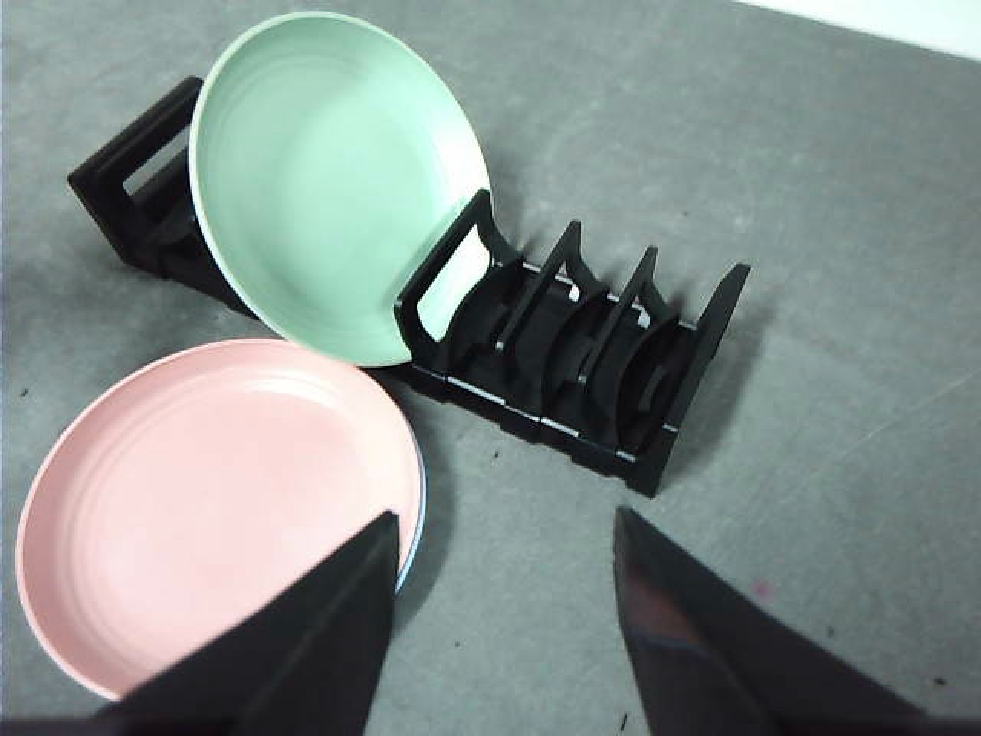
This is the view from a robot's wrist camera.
From the hand's current position, the black dish rack at (x=587, y=371) is to the right.
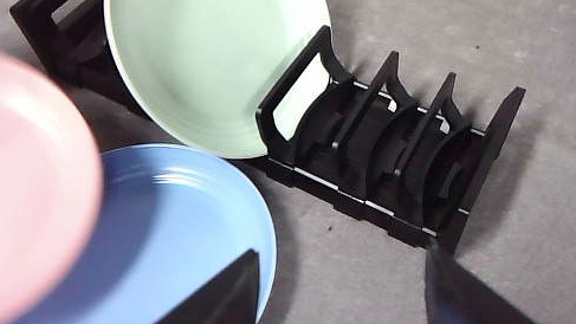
From the hand's current position, the pink plate at (x=26, y=154) is to the left.
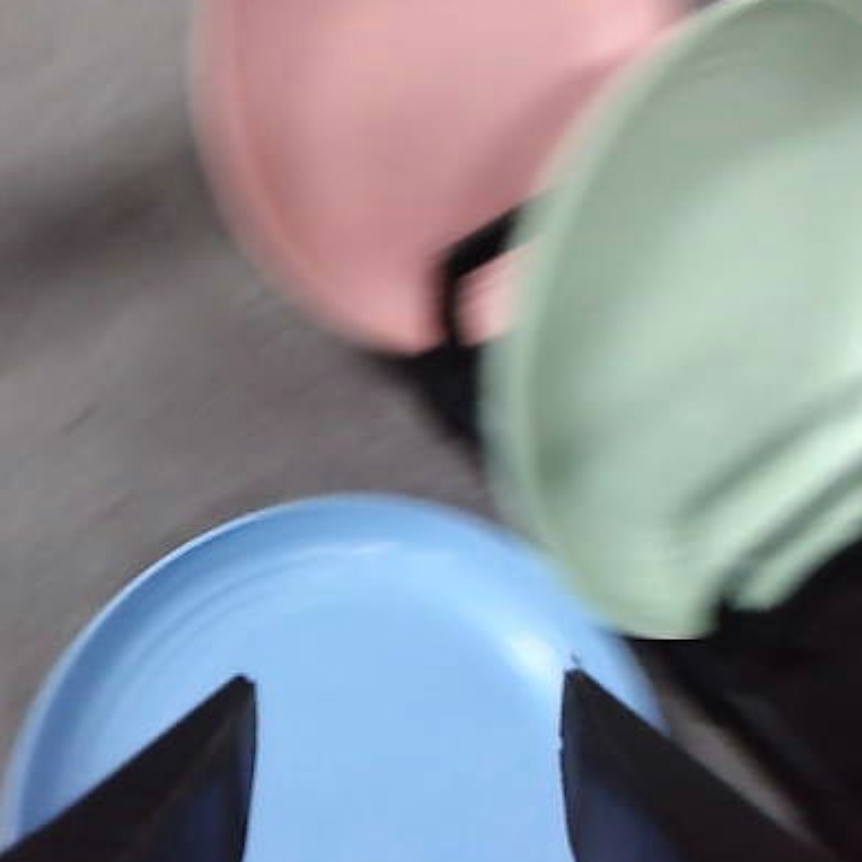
From the hand's current position, the green plate at (x=748, y=289) is to the right.
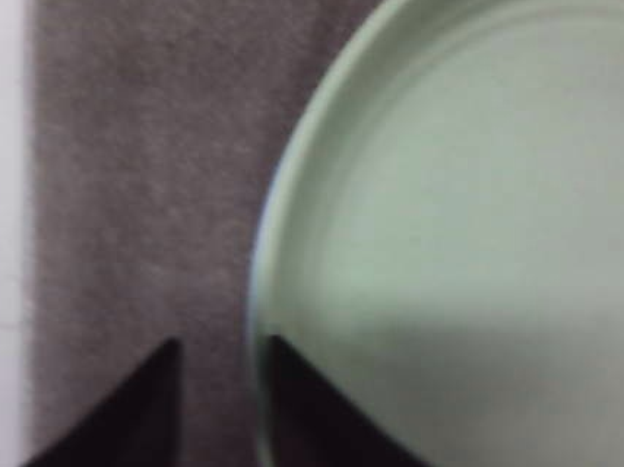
From the hand's current position, the pale green plate at (x=468, y=244) is to the right.
